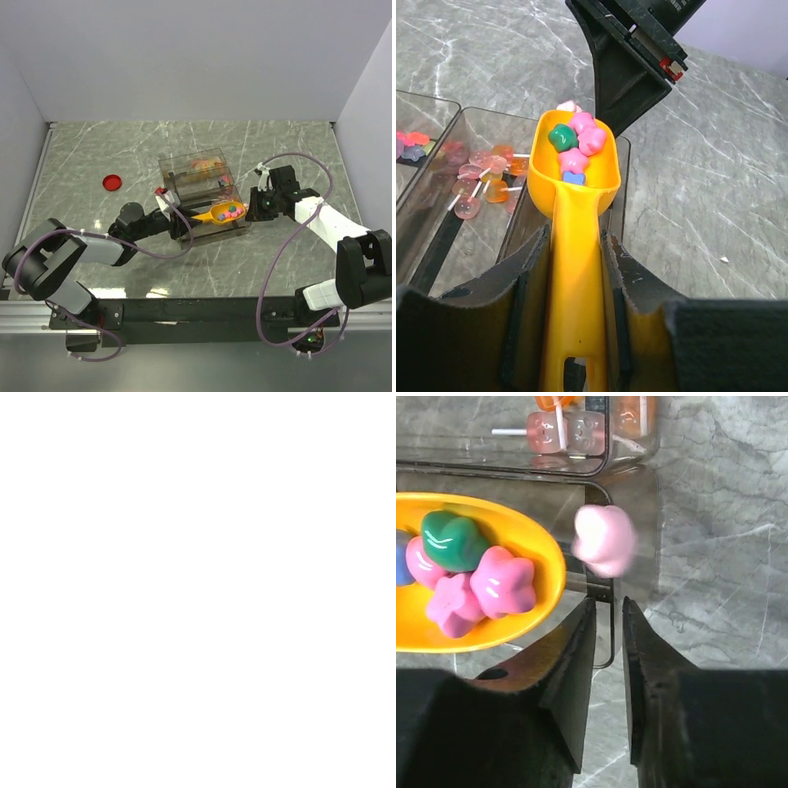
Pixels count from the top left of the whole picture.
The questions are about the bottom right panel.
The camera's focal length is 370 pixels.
* **the candies seen at (453,541) camera depth:** 11.9cm
* **the candies seen at (453,541) real width:** 2.1cm
